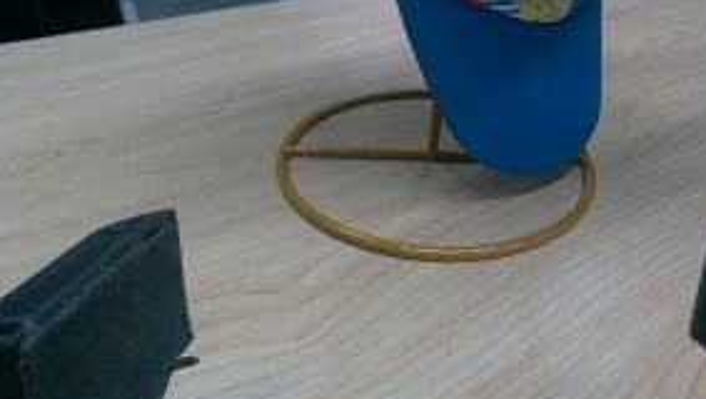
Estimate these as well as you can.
What's the depth of the spot at [570, 128] in this frame? (Unit: cm) Answer in JSON.
Answer:
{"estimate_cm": 24.4}
What's the depth of the spot at [230, 243] in this frame? (Unit: cm) Answer in JSON.
Answer:
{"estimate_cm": 23.0}
What's the depth of the spot at [687, 76] in this frame? (Unit: cm) Answer in JSON.
Answer:
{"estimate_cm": 37.0}
What's the depth of the spot at [545, 138] in this frame? (Unit: cm) Answer in JSON.
Answer:
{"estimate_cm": 23.9}
What's the depth of the spot at [143, 285] in this frame? (Unit: cm) Answer in JSON.
Answer:
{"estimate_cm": 8.0}
What's the depth of the spot at [565, 165] in this frame? (Unit: cm) Answer in JSON.
Answer:
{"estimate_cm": 27.2}
Depth of the spot at [629, 115] from the viewer? (Unit: cm) Answer in JSON.
Answer:
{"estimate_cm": 31.8}
